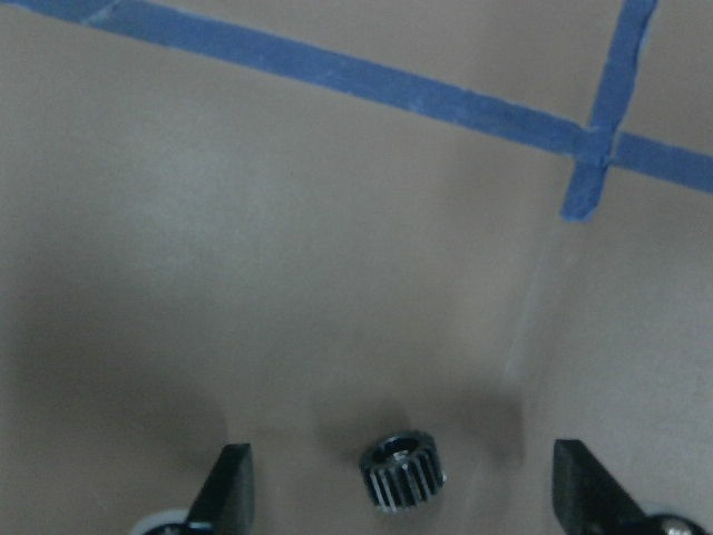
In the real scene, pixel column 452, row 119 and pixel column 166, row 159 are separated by 8.0 cm, point to point.
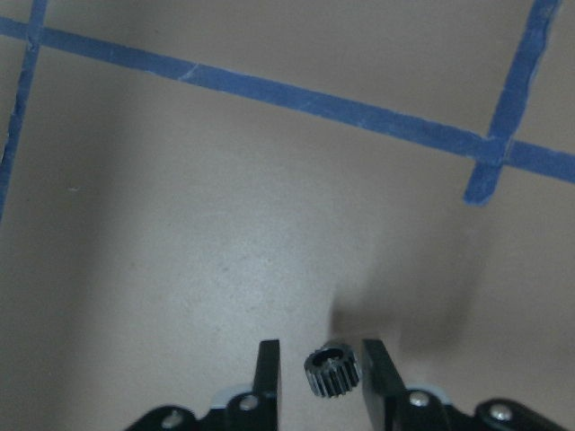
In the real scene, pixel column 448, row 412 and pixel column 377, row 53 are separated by 13.4 cm, point to point.
